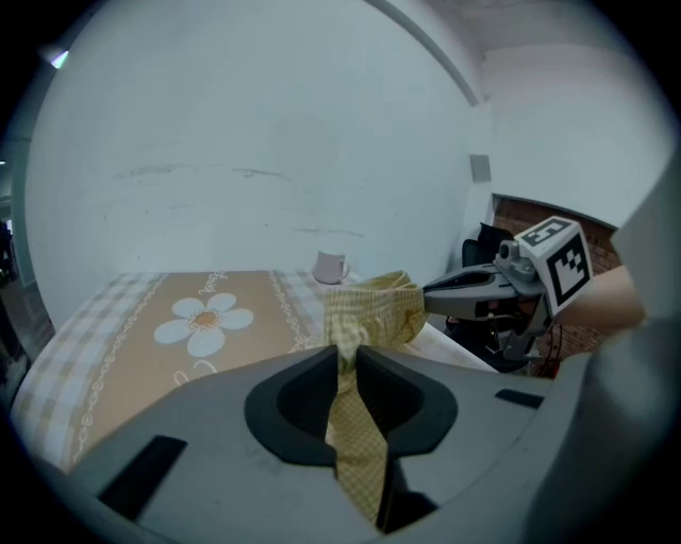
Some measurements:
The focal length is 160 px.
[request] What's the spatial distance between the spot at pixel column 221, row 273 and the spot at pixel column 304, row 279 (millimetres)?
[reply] 245
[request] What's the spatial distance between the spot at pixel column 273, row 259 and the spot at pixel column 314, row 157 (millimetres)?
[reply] 343
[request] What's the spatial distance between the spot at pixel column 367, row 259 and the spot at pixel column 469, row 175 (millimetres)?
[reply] 1126
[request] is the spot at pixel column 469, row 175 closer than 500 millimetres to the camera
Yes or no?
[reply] No
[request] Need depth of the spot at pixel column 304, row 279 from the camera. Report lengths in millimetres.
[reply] 467
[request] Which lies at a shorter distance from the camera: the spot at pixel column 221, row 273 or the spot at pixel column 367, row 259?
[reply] spot at pixel column 221, row 273
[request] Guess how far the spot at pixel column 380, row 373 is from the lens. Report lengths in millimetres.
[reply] 75
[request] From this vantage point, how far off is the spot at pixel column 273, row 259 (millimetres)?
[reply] 483
